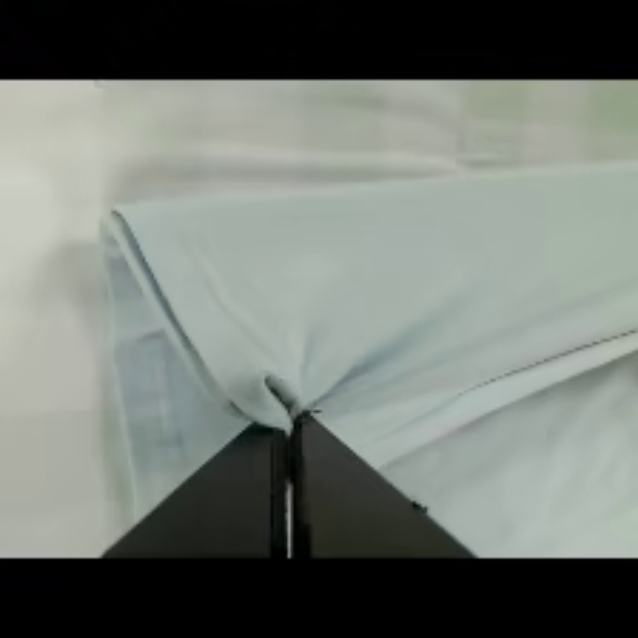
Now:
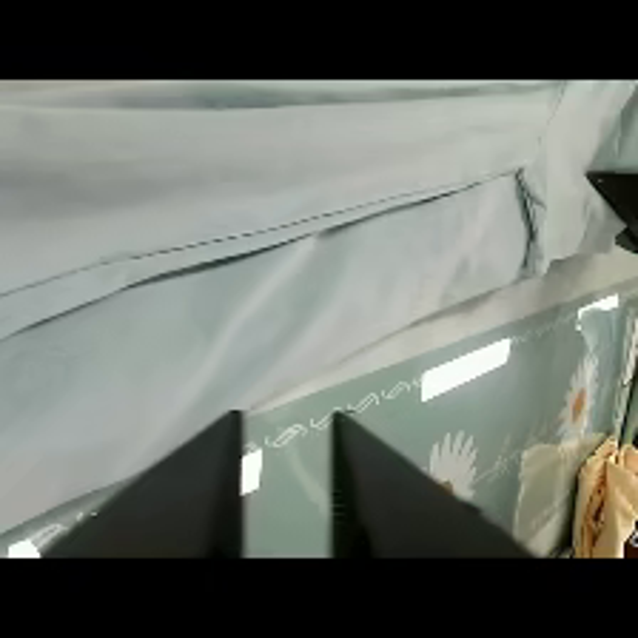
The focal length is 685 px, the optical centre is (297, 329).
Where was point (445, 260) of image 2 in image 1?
out of view
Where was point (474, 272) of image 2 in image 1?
out of view
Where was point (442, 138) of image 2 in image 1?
out of view
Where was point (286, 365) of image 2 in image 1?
[500, 474]
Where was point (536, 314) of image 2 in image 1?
out of view
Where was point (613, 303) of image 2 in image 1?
out of view
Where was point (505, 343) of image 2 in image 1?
out of view
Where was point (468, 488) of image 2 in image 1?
out of view
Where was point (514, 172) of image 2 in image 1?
out of view
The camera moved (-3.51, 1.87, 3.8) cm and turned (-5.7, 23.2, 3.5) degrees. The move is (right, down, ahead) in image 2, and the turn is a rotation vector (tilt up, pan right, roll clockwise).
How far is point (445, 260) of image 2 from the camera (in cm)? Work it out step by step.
In image 1: out of view, so can't triangulate
Estimated depth ≈ 43.3 cm
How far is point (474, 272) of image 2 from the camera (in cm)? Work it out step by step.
In image 1: out of view, so can't triangulate
Estimated depth ≈ 46.6 cm
